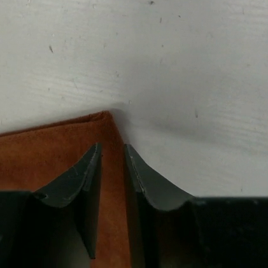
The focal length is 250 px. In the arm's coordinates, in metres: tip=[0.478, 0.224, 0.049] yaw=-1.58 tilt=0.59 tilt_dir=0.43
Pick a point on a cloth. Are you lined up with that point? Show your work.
Cloth: at (1, 160)
Going straight down, the gripper lands at: (125, 128)
Offset right in the picture: about -0.109 m
Offset up in the picture: about -0.039 m
Picture right, in the arm's axes = (cos(yaw), sin(yaw)) = (cos(-1.58), sin(-1.58)) = (-0.009, -1.000)
Picture up, in the arm's axes = (-sin(yaw), cos(yaw)) = (1.000, -0.009)
Move = offset right * picture right + offset up * picture up = -0.109 * (-0.009, -1.000) + (-0.039) * (1.000, -0.009) = (-0.038, 0.109) m
New position = tip + move = (0.478, 0.224) + (-0.038, 0.109) = (0.440, 0.333) m
Length of the move = sqrt((-0.038)^2 + 0.109^2) = 0.115 m
Lined up (within 0.02 m)? 0.115 >= 0.02, so no
